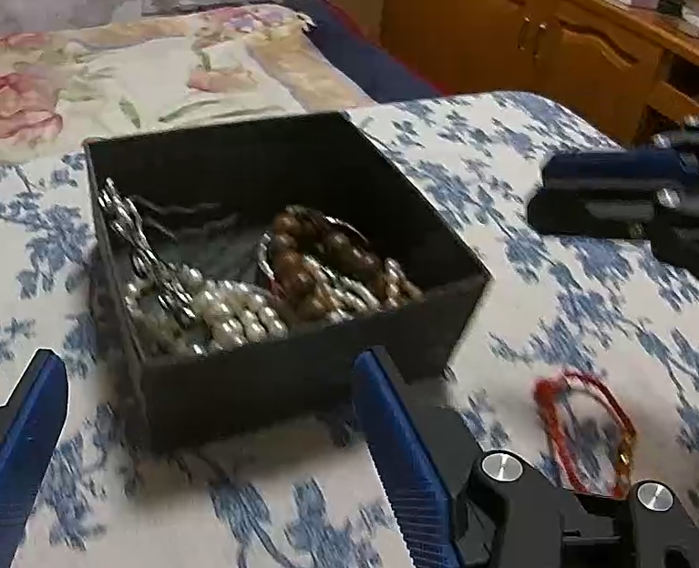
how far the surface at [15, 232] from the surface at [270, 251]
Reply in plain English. Estimated: 13.4 centimeters.
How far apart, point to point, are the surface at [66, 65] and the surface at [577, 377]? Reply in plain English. Straight line: 113.5 centimeters.
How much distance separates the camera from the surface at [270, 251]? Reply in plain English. 24.8 centimeters.
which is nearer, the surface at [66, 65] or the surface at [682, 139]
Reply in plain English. Going with the surface at [682, 139].
